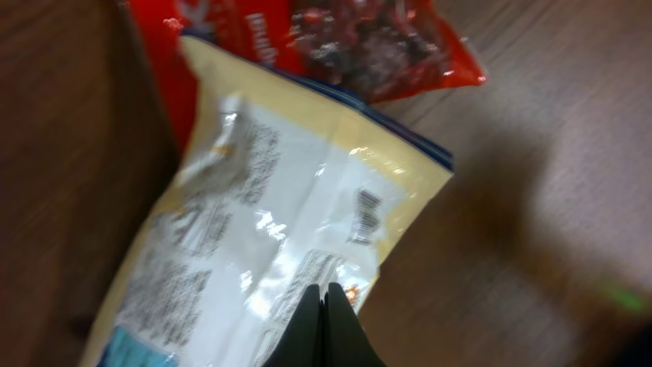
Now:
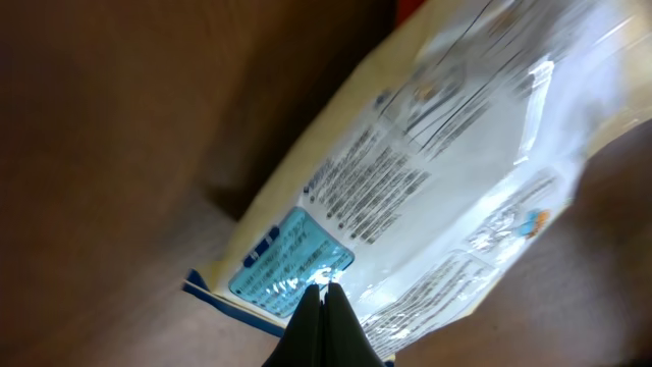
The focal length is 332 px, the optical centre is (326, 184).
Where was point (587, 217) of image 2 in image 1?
[453, 262]
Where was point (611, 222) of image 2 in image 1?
[478, 261]
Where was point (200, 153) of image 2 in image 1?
[52, 294]
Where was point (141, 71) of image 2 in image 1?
out of view
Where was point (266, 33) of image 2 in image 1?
[87, 180]
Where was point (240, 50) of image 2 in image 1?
[68, 199]
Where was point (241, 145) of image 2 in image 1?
[92, 277]
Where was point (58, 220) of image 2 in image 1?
out of view
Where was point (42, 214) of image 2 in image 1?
out of view
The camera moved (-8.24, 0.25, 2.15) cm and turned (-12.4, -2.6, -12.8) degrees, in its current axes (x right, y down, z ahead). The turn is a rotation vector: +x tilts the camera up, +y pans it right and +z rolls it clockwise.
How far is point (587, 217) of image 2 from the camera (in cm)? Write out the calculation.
Same point in image 1: (453, 262)
Lens distortion: small
With the camera's turn undone = (453, 262) rotated by (12.4, 2.6, 12.8) degrees = (453, 217)
Disparity in x = 453 - 587 = -134 px
Pixels from centre = 453 - 326 = 127 px
Depth = (focal length · move right - pixels from centre · move ahead) / disparity = (332 · (-8.24) - 127 · 2.15) / (-134) = (-2735.68 - 273.05) / (-134) = -3008.73 / (-134) = 22.5 cm
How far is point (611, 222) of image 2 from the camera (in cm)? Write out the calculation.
Same point in image 1: (478, 261)
Lens distortion: small
With the camera's turn undone = (478, 261) rotated by (12.4, 2.6, 12.8) degrees = (478, 222)
Disparity in x = 478 - 611 = -133 px
Pixels from centre = 478 - 326 = 152 px
Depth = (focal length · move right - pixels from centre · move ahead) / disparity = (332 · (-8.24) - 152 · 2.15) / (-133) = (-2735.68 - 326.8) / (-133) = -3062.48 / (-133) = 23.0 cm
